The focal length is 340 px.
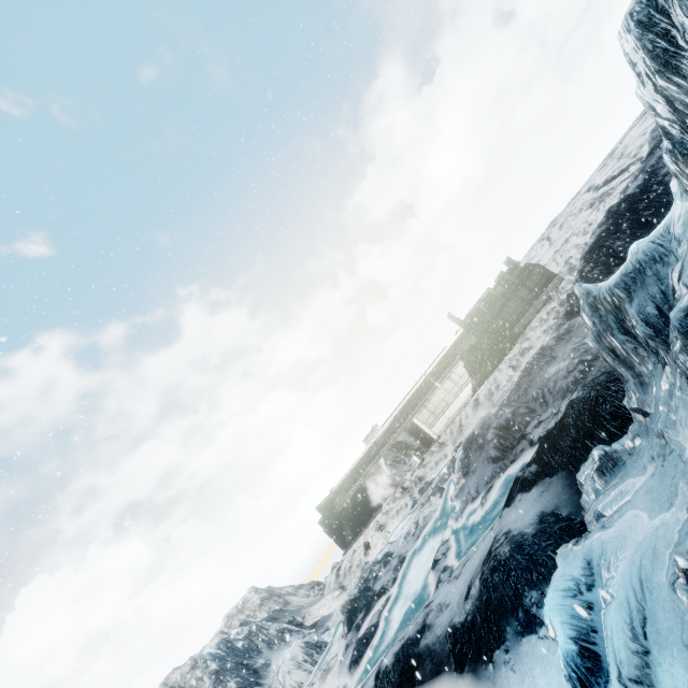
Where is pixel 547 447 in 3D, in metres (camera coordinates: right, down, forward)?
(5.88, 2.99, 9.92)

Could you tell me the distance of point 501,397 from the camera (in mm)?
24516

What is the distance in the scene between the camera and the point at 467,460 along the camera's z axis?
17328mm

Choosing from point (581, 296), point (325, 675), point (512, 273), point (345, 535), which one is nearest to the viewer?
point (581, 296)

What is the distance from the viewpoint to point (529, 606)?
6840 millimetres

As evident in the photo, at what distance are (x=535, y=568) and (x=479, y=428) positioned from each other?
33.5ft

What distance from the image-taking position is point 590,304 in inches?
236

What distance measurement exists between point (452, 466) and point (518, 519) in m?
15.0

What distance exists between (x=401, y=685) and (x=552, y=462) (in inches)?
286

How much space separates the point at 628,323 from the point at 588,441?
454 centimetres

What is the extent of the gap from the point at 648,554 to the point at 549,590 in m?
1.88

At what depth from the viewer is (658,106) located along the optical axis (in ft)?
13.0

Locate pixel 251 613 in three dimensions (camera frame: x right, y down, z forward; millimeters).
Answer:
(-7476, 21650, 27656)

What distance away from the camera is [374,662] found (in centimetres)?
1276

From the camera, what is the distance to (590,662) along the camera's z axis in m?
4.66

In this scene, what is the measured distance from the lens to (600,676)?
14.9 ft

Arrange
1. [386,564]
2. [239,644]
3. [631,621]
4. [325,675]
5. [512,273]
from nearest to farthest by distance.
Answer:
[631,621]
[325,675]
[386,564]
[239,644]
[512,273]

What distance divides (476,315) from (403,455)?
17696 millimetres

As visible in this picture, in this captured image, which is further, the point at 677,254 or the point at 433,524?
the point at 433,524

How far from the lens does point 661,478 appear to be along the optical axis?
4.86 m

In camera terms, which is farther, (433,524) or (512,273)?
(512,273)

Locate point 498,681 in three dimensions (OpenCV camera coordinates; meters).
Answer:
(2.94, 6.42, 6.55)

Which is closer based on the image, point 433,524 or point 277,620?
point 433,524
